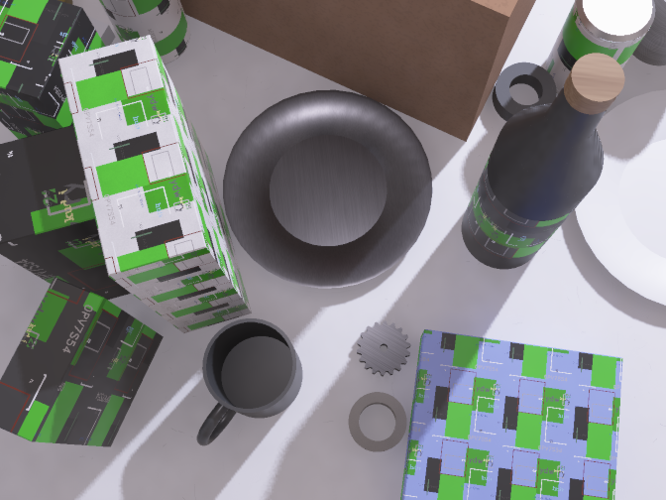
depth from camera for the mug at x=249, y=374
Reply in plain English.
The mug at x=249, y=374 lies at roughly 700mm from the camera.
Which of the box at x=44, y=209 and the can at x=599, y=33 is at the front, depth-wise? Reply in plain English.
In the depth comparison of the box at x=44, y=209 and the can at x=599, y=33, the closer one is the box.
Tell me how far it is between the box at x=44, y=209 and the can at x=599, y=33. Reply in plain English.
The can at x=599, y=33 lies at a distance from the box at x=44, y=209 of about 453mm.
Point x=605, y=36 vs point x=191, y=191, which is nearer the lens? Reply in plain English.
Measured from the camera, the closer of point x=605, y=36 and point x=191, y=191 is point x=191, y=191.
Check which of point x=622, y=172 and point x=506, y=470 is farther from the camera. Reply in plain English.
Of point x=622, y=172 and point x=506, y=470, the more remote from the camera is point x=622, y=172.
